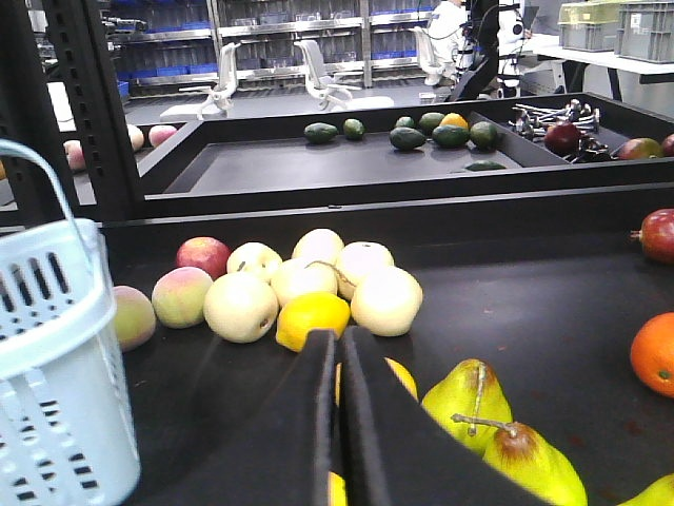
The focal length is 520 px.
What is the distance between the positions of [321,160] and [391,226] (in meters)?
0.551

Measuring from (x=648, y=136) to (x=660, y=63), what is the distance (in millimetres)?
1102

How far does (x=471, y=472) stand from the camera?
66 mm

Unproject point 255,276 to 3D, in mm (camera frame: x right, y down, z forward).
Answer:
(-96, 48, 631)

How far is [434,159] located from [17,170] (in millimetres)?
872

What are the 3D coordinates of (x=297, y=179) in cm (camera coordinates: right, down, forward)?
(-8.7, -13.3, 120.8)

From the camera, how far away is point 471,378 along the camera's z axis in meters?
0.413

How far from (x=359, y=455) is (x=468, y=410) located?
13.73 inches

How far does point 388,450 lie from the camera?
0.071m

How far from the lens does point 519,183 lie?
0.916m

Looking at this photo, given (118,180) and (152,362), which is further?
(118,180)

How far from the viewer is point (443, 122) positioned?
1.405 m

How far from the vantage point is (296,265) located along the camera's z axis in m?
0.662

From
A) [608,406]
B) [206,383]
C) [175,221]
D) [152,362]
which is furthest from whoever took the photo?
[175,221]

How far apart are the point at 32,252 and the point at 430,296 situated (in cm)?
45.9

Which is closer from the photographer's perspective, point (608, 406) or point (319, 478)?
point (319, 478)

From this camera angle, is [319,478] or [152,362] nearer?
[319,478]

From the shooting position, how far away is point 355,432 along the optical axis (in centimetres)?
8.8

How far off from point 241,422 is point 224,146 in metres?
1.178

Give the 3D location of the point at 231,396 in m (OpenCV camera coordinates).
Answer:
(-0.107, 0.165, 0.539)

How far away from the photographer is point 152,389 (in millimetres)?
558

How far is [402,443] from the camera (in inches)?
2.86

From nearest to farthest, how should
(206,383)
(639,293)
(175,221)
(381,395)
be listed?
(381,395) → (206,383) → (639,293) → (175,221)
